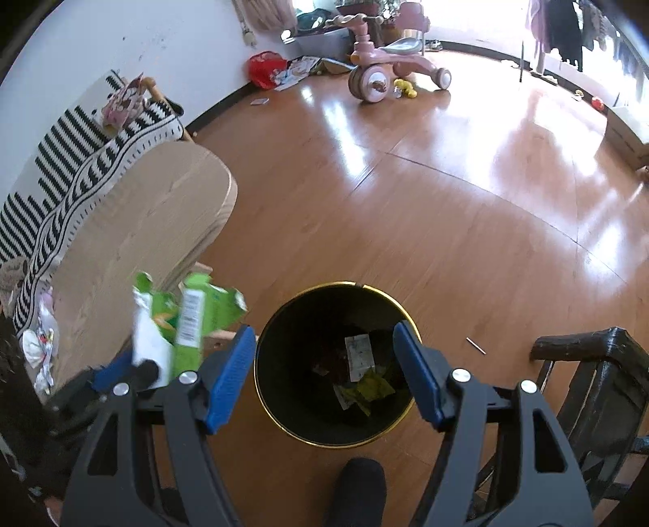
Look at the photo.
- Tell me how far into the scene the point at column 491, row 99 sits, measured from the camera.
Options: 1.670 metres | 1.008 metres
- 1.008 metres
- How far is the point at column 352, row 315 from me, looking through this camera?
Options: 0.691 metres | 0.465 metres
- 0.465 metres
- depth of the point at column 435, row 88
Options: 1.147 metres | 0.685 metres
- 1.147 metres
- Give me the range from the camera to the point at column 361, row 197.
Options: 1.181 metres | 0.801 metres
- 0.801 metres
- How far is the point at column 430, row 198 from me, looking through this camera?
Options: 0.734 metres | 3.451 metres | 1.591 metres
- 0.734 metres
